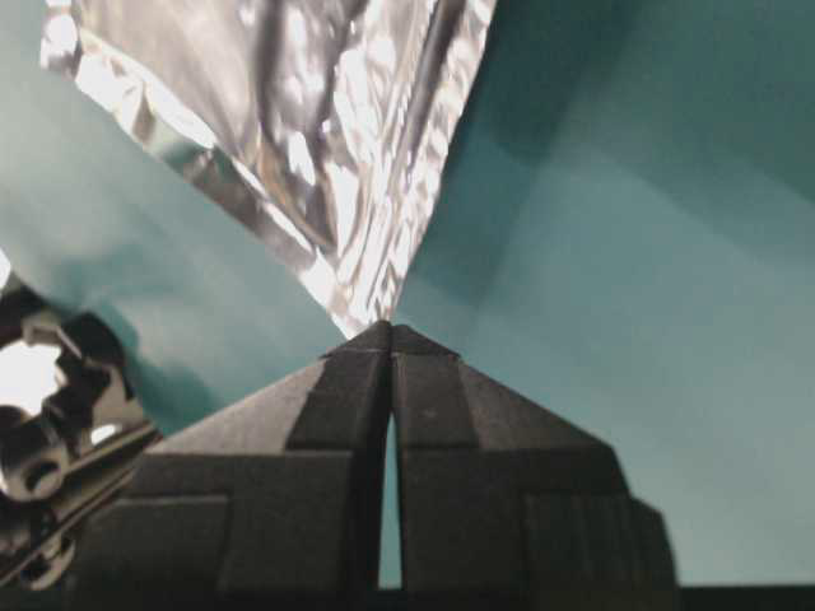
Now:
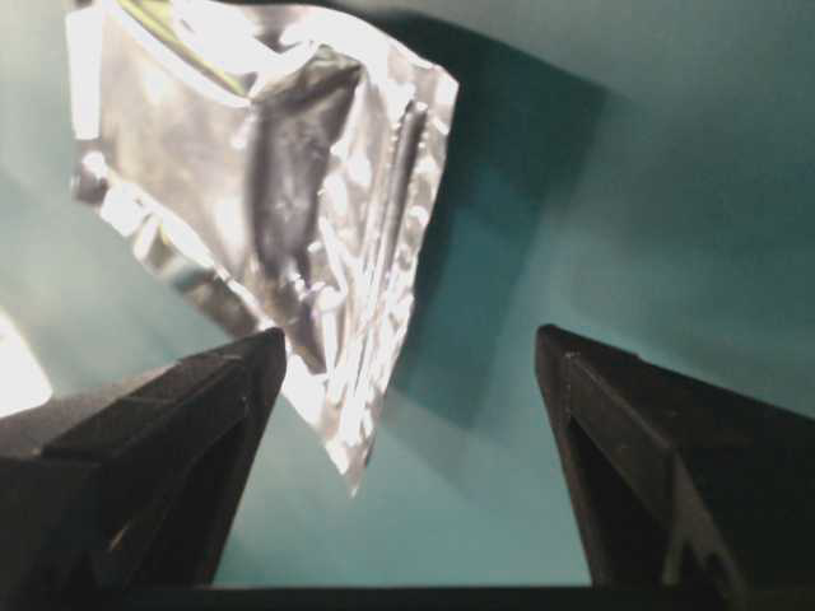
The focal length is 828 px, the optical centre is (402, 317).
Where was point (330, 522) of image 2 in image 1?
hidden
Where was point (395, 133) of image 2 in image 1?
[427, 11]
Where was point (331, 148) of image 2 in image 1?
[351, 23]
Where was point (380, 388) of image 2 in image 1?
[398, 274]
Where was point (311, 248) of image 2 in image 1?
[325, 128]
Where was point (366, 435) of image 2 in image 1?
[382, 315]
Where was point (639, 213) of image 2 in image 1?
[680, 102]
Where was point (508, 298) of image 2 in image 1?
[534, 182]
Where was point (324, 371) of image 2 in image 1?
[335, 250]
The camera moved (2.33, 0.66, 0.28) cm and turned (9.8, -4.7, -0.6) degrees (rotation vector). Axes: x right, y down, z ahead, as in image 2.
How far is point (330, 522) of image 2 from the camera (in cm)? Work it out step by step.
Same point in image 1: hidden, so can't triangulate
Estimated depth ≈ 28.5 cm
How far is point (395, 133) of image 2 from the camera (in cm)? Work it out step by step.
Same point in image 1: (427, 11)
Lens distortion: small
Corrected for the turn = (427, 11) rotated by (-9.8, 4.7, 0.6) degrees = (495, 163)
Disparity in x = 495 - 395 = 100 px
Pixels from centre = 495 - 402 = 93 px
Depth = (focal length * move right - pixels from centre * move ahead) / disparity = (828 * 2.33 - 93 * 0.28) / 100 = (1929.24 - 26.04) / 100 = 1903.2 / 100 = 19.0 cm
